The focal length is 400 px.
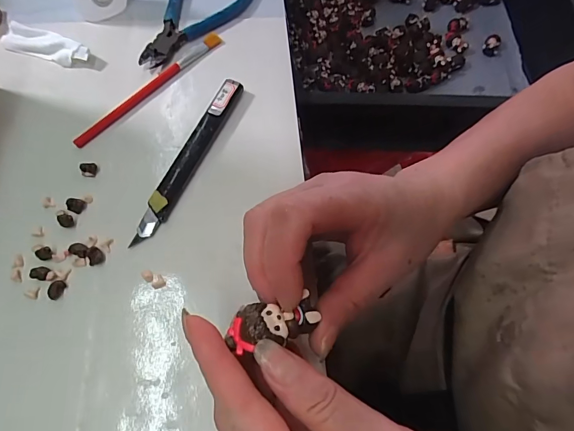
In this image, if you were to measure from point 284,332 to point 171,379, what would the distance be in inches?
3.17

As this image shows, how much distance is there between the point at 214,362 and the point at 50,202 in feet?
0.549

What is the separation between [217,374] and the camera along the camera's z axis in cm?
16.4

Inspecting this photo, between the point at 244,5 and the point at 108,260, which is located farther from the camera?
the point at 244,5

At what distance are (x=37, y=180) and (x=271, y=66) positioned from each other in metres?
0.199

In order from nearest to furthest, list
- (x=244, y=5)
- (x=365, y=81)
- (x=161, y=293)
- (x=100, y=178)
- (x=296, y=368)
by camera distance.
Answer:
1. (x=296, y=368)
2. (x=161, y=293)
3. (x=100, y=178)
4. (x=244, y=5)
5. (x=365, y=81)

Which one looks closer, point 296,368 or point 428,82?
point 296,368

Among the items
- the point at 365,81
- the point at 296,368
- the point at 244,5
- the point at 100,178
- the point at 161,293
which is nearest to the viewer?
the point at 296,368

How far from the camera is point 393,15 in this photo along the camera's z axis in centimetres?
76.8

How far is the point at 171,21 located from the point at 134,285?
0.217 m

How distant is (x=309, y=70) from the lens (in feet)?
2.294

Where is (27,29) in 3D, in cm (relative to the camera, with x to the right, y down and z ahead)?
(-21.1, -15.1, 30.2)

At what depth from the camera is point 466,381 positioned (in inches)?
9.31

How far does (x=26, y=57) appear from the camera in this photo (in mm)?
298

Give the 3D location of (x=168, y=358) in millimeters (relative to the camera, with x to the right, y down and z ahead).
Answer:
(-68, 82, 222)

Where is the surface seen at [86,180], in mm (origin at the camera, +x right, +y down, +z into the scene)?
(-138, -24, 260)

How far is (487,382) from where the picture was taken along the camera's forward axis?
21.6cm

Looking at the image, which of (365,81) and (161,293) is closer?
(161,293)

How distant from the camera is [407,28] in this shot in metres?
0.747

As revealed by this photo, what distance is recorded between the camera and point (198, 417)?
21.1 cm

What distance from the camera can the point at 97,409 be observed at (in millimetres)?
206

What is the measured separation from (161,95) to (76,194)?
0.323 feet

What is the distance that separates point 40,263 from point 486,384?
0.854 ft
